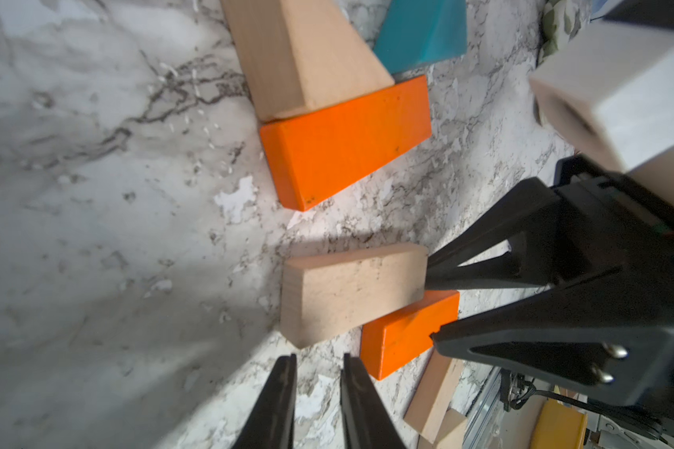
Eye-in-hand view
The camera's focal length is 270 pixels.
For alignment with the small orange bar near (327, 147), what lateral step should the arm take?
Right 4 mm
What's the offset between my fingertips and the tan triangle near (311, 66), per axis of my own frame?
Left 1 mm, then up 89 mm, then forward 17 mm
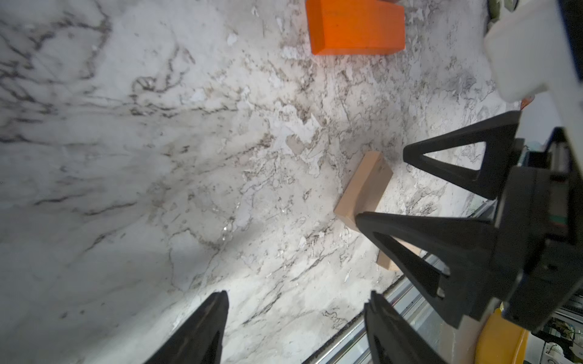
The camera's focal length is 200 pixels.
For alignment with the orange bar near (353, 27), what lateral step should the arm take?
Right 38 mm
